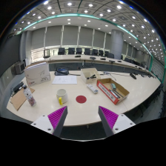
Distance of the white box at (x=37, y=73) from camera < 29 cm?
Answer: No
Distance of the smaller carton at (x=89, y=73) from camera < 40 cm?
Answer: No
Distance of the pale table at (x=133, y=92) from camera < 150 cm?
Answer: Yes
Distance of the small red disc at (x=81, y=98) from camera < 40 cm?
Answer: No
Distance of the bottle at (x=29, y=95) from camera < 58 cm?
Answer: Yes
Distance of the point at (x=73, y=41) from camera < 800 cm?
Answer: Yes
